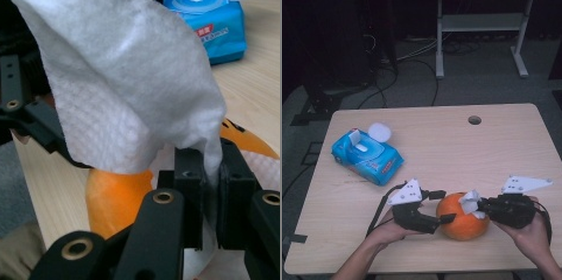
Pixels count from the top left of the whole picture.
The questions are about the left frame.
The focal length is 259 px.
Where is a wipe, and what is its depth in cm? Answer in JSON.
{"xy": [122, 84], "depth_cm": 7.5}
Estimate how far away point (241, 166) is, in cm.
8.3
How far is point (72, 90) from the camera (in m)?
0.089
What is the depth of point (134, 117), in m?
0.090
